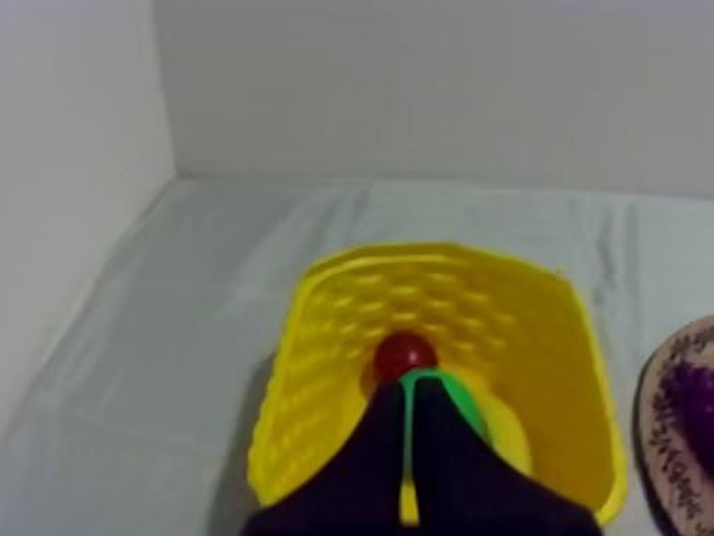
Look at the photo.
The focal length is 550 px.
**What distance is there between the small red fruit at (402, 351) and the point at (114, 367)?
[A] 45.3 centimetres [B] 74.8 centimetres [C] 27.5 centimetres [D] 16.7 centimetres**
C

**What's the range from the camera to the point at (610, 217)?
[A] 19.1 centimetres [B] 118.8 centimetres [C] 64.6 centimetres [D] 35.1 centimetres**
C

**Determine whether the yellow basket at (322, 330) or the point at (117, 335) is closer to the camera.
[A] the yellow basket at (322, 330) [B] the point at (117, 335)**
A

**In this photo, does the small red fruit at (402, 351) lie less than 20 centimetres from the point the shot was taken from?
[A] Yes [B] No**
B

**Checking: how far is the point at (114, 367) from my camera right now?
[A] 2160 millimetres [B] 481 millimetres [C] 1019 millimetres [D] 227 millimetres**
B

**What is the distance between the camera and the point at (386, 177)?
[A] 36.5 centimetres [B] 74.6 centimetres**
B

